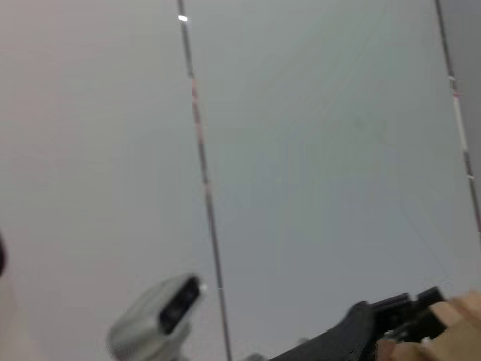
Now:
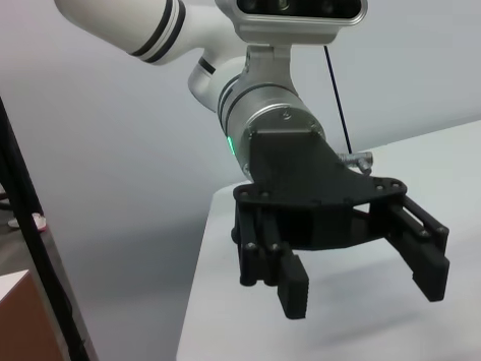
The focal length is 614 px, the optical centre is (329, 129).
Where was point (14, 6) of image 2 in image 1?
out of view
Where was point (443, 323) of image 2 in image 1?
out of view
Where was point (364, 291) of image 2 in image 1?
out of view
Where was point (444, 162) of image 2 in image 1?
out of view
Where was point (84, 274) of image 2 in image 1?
out of view
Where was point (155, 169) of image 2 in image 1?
out of view
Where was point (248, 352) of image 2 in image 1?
out of view
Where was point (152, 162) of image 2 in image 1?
out of view
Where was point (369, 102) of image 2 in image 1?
out of view
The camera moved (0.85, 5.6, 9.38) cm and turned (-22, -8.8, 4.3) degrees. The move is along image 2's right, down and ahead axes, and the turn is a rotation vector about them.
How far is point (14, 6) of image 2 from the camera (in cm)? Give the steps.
Same point in image 1: out of view, so can't triangulate
Depth ~ 76.3 cm
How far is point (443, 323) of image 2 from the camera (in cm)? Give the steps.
Same point in image 1: out of view, so can't triangulate
Depth ~ 43.2 cm
